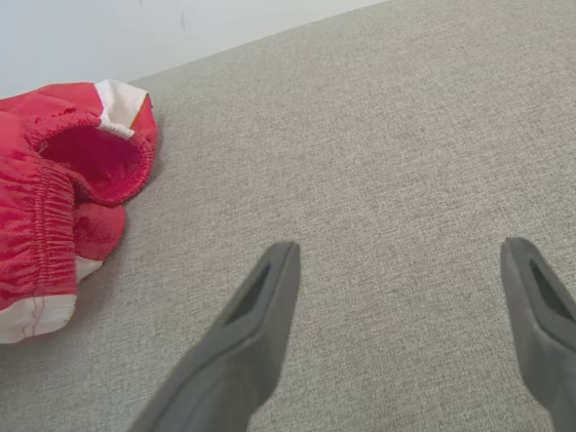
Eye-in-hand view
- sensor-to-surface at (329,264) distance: 24 centimeters
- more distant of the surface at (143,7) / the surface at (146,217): the surface at (143,7)
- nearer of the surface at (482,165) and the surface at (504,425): the surface at (504,425)
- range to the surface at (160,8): 67 centimeters
